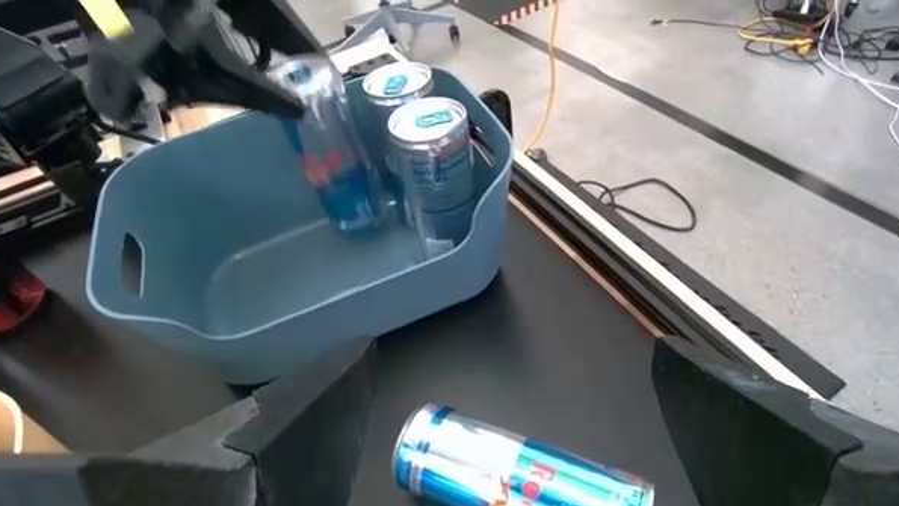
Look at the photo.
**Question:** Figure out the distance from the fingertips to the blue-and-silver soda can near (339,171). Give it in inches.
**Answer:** ~12.0 in

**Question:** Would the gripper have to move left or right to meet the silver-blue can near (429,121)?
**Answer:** left

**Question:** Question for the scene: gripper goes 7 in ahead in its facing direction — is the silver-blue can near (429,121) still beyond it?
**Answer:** yes

